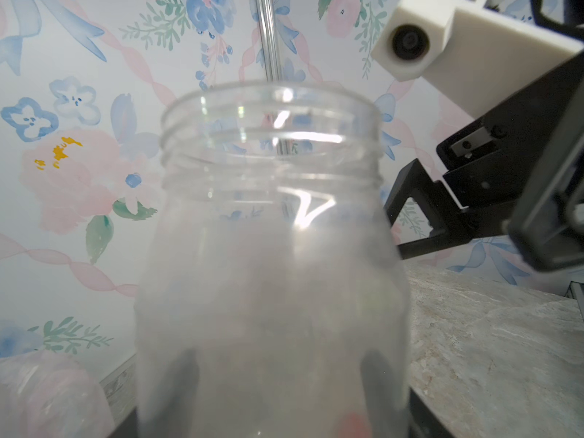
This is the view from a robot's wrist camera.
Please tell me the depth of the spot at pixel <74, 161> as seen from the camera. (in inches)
16.6 in from the camera.
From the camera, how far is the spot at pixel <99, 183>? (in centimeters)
Looks like 45.5 cm.
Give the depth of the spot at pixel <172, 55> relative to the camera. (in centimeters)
The depth is 53.6 cm.
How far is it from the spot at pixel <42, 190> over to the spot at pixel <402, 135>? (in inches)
About 29.5 in.
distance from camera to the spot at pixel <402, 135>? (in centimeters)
Roughly 63.1 cm from the viewpoint.
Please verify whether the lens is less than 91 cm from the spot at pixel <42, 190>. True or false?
true
